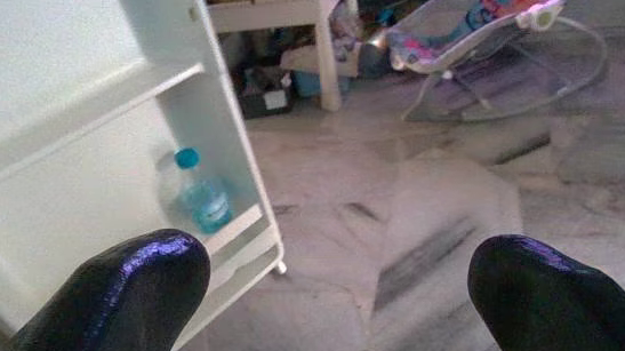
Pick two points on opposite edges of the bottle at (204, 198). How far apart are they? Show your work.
Actual span ≈ 12.7 cm
Edges: (174, 155), (223, 225)
Span in the image = √((223 − 174)² + (225 − 155)²) = 85 px
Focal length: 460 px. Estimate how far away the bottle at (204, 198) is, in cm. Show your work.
Distance = focal length × actual span / span in the image = 460 × 12.7 / 85 = 68.7 cm
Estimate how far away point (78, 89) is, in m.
0.53
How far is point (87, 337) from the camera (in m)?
0.06
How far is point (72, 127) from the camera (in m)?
0.50
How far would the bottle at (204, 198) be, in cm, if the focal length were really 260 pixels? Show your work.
Distance = focal length × actual span / span in the image = 260 × 12.7 / 85 = 38.8 cm
